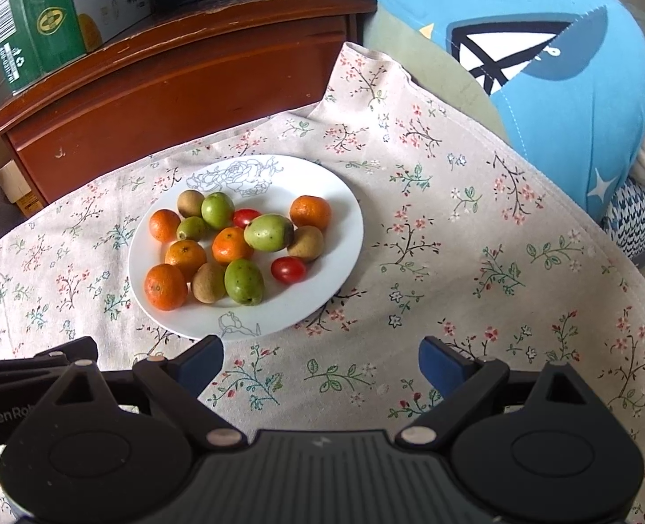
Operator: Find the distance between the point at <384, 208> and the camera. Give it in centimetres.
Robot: Estimated at 29.6 cm.
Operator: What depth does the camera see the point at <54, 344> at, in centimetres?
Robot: It's about 22.2 cm away.
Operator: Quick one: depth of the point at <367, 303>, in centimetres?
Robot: 23.3 cm.
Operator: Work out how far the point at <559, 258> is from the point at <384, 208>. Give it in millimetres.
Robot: 161 mm or so.
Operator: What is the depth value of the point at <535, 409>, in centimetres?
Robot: 5.8 cm from the camera.
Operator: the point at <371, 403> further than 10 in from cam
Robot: No
